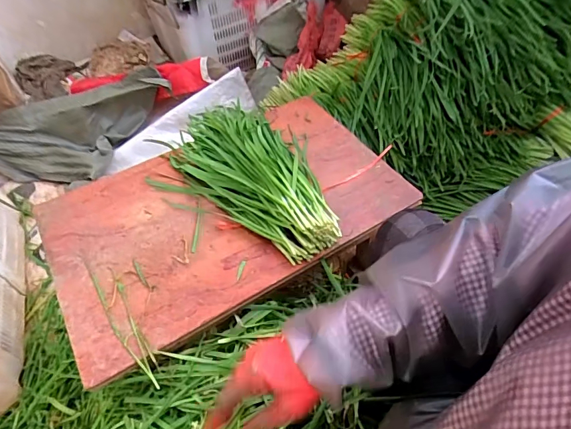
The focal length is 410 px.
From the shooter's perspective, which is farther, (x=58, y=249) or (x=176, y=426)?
(x=58, y=249)

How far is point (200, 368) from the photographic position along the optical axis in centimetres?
57.0

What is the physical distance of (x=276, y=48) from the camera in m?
1.52

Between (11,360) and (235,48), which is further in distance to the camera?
(235,48)

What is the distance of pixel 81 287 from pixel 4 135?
3.252ft

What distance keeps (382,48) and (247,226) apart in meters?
0.62

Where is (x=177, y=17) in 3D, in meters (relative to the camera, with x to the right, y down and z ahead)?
(-0.375, -0.686, 1.444)

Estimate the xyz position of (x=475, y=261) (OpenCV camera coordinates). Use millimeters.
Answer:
(180, 45, 380)

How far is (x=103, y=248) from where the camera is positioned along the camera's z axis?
0.69m

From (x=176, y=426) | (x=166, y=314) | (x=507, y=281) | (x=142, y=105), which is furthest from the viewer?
(x=142, y=105)

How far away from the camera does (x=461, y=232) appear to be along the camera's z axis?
1.277ft

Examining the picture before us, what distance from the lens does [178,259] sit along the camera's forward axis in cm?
66.9

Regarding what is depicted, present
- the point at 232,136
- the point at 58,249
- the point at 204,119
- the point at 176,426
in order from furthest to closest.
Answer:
the point at 204,119, the point at 232,136, the point at 58,249, the point at 176,426

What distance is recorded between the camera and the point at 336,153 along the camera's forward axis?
2.653 ft

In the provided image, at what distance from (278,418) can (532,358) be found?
222mm

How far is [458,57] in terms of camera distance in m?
0.86

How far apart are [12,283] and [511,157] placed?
1.24 meters

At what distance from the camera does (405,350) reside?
15.01 inches

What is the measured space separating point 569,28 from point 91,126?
1370 mm

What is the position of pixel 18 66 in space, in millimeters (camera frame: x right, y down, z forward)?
(-1109, -615, 1750)

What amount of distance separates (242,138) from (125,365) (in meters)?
0.44

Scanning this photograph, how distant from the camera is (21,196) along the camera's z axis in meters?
1.31

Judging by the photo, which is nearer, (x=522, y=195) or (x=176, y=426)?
(x=522, y=195)
